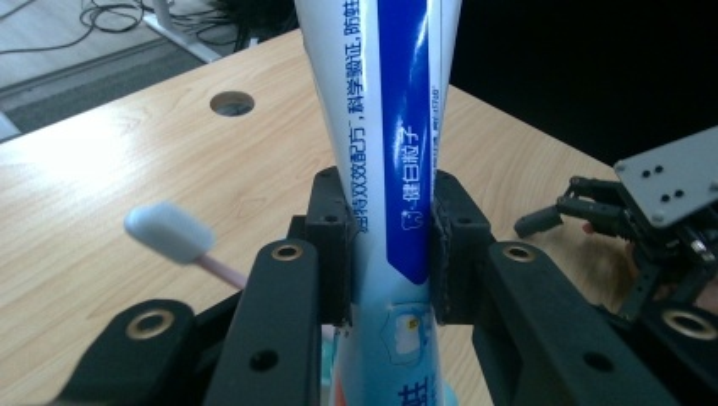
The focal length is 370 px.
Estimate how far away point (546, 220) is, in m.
0.327
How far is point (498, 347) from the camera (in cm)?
7.4
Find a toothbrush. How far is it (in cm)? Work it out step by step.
Pixel: (173, 234)
Opposite edges: (177, 263), (201, 224)
Apparent size = √((201 − 177)² + (263 − 224)²) = 46 px
Real size ≈ 1.6 cm
Distance = focal length × real size / apparent size = 370 × 1.6 / 46 = 12.9 cm
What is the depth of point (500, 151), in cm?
43.4
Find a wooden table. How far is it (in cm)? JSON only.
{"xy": [109, 170], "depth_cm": 33.3}
